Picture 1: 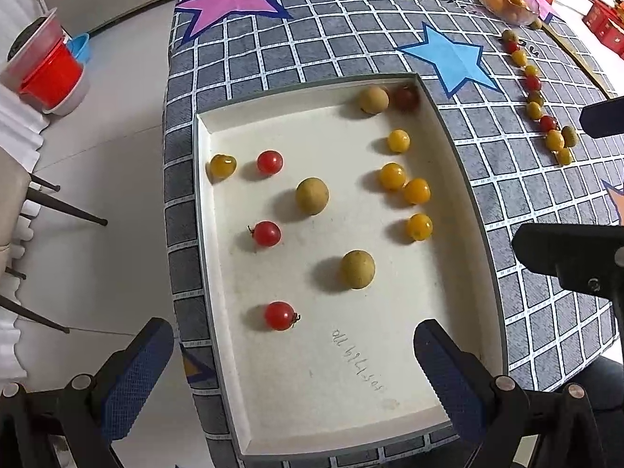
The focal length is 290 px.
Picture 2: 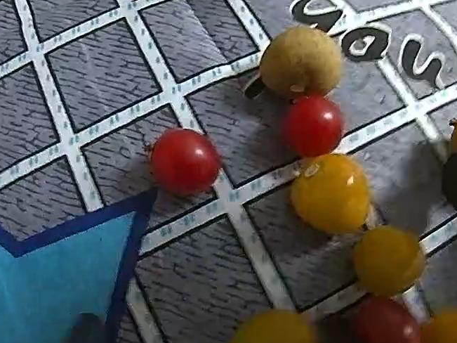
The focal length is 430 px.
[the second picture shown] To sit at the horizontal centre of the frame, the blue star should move right.
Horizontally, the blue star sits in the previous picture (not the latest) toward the right.
